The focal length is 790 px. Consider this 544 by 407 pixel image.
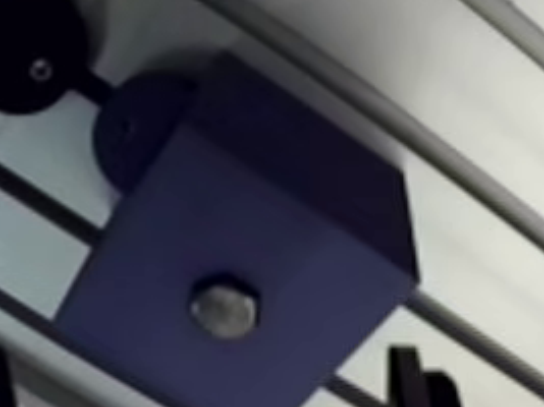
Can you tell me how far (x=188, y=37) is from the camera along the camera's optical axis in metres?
0.250

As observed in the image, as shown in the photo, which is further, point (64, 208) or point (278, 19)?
point (64, 208)

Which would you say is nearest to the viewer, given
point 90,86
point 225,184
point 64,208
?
point 225,184

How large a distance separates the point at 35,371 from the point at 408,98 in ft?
0.631

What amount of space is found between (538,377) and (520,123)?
0.116 meters

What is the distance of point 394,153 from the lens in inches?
10.26

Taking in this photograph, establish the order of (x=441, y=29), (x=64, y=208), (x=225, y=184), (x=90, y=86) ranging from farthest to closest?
(x=64, y=208), (x=90, y=86), (x=441, y=29), (x=225, y=184)

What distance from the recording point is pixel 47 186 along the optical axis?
0.907 ft

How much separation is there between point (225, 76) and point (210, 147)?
47 millimetres

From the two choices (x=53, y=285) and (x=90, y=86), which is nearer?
(x=90, y=86)

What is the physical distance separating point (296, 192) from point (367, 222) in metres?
0.025

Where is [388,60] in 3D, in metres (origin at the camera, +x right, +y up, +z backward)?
(0.037, 0.046, -0.246)

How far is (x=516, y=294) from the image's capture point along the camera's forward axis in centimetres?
28.0

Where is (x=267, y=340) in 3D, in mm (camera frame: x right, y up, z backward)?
(-1, -38, -213)

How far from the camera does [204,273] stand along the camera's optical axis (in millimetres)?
205

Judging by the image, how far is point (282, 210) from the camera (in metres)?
0.195

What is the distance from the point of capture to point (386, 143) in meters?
0.259

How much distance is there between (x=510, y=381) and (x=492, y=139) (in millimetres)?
105

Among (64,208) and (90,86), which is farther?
(64,208)

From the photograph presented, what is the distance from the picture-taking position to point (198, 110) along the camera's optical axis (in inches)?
7.78

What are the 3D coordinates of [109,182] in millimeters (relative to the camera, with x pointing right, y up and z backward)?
(-55, 8, -259)

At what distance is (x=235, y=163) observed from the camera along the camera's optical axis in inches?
7.52
